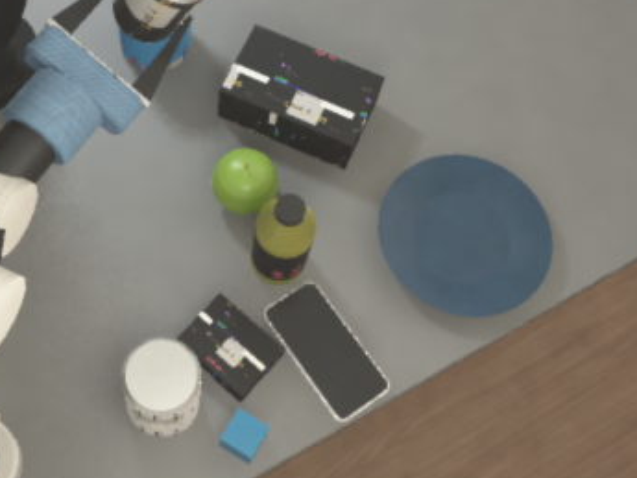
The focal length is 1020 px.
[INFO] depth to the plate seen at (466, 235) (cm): 115
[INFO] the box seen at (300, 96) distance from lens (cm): 112
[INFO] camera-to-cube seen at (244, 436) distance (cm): 101
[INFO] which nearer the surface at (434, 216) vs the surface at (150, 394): surface at (150, 394)
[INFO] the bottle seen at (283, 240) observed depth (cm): 101
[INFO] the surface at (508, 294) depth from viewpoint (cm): 112
